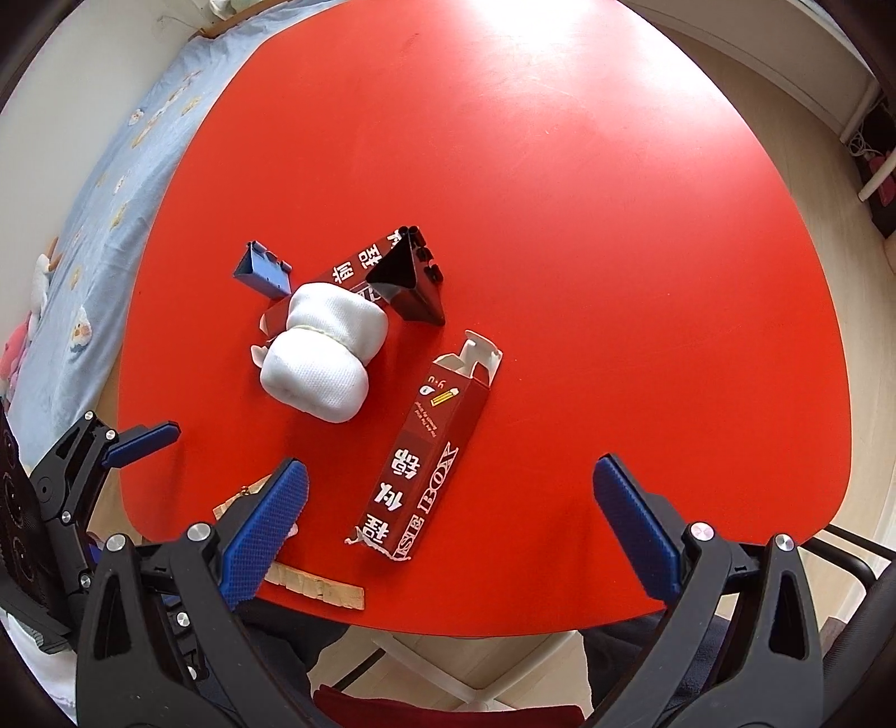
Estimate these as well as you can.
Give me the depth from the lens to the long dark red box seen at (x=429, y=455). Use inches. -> 5 inches.
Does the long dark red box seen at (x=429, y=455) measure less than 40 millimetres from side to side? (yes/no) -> Yes.
